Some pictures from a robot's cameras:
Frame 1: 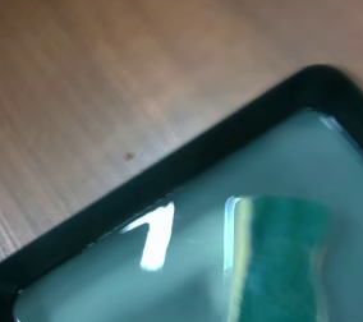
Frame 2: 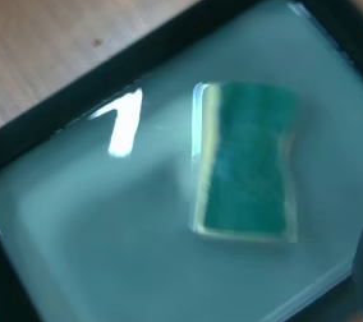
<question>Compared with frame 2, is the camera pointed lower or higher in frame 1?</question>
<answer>higher</answer>
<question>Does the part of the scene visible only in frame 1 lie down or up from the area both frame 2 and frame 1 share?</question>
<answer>up</answer>
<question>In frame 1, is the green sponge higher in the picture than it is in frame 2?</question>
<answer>no</answer>
